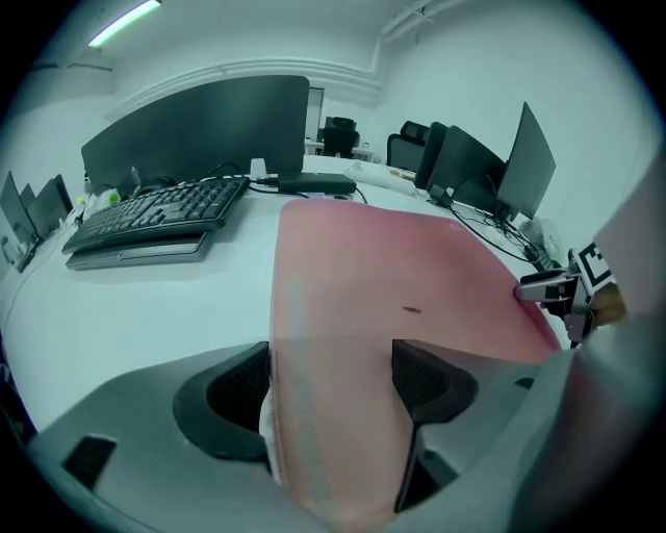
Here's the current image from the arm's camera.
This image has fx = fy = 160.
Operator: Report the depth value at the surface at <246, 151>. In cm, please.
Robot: 29.9 cm
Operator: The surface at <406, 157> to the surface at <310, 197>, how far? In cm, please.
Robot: 130.6 cm
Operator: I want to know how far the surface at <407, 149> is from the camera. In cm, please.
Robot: 108.9 cm
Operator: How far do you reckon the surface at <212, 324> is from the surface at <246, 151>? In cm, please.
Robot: 39.6 cm
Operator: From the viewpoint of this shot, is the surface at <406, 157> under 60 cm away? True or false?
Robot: false
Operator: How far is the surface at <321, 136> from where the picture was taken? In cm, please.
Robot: 235.4 cm
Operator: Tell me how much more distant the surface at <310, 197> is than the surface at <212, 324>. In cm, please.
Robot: 20.5 cm
